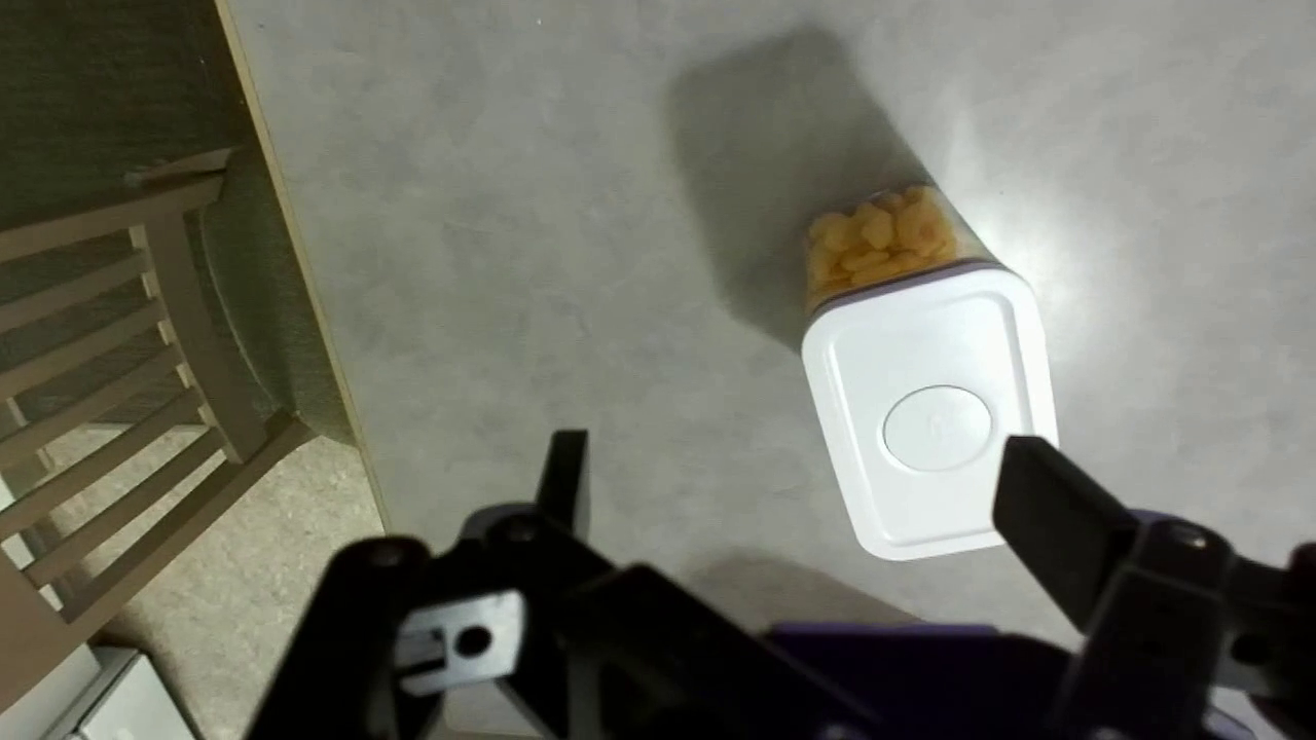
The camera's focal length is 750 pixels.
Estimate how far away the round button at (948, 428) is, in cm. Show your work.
Physical size: about 5.1 cm
Endpoints: (883, 428), (990, 428)
Size in the image = 990 - 883 = 107 px
Distance from the camera = focal length * physical size / size in the image = 750 * 5.1 / 107 = 35.7 cm
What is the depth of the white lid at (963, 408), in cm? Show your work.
Physical size: about 10.7 cm
Endpoints: (827, 445), (1050, 385)
Size in the image = sqrt((1050 - 827)^2 + (445 - 385)^2) = 231 px
Distance from the camera = focal length * physical size / size in the image = 750 * 10.7 / 231 = 34.7 cm
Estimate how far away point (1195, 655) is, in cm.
8.4
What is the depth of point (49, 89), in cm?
127.8
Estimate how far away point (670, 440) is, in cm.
59.9
